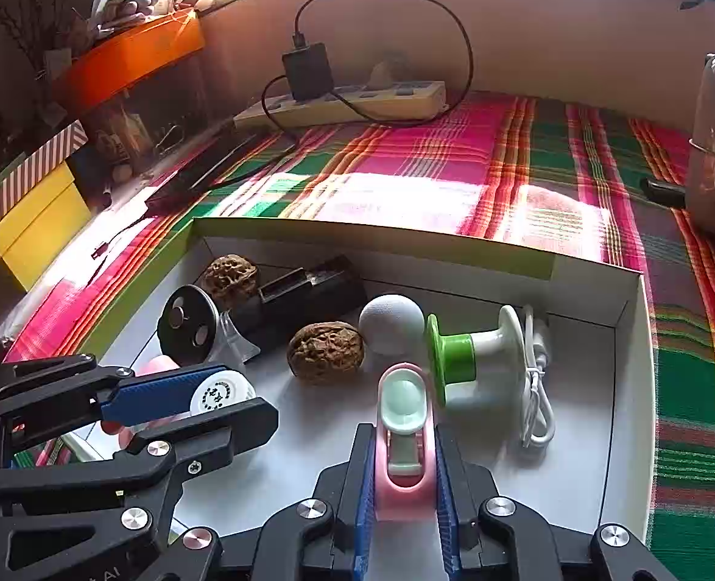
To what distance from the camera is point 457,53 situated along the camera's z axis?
38.9 cm

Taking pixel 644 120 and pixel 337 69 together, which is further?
pixel 337 69

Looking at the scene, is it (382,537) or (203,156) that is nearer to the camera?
(382,537)

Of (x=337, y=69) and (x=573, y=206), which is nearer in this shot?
(x=573, y=206)

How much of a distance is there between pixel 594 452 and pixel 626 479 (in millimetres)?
24

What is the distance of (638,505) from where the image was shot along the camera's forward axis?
6.7 centimetres

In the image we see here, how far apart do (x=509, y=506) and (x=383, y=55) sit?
51.1 centimetres

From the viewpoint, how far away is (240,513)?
0.119 m

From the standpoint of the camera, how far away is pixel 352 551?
6.5 centimetres

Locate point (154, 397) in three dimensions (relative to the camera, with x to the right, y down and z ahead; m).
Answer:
(-0.082, 0.039, 0.129)

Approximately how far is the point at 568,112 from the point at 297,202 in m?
0.317

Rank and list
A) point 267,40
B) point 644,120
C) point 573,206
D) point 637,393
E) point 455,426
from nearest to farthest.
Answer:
point 637,393 → point 455,426 → point 573,206 → point 644,120 → point 267,40

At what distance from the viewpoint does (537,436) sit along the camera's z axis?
0.369 ft

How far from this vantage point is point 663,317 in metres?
0.139

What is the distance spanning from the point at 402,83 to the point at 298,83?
121 millimetres

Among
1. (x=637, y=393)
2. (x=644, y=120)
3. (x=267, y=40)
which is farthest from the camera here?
(x=267, y=40)

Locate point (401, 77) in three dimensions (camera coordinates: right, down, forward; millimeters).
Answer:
(45, -263, 404)

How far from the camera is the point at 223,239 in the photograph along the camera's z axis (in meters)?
0.219

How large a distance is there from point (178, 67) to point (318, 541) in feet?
2.058

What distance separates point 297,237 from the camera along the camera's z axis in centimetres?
19.2

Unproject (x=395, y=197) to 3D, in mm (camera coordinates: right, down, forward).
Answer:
(24, -63, 247)

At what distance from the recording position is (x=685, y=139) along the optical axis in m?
0.281

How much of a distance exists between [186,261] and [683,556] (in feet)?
0.950
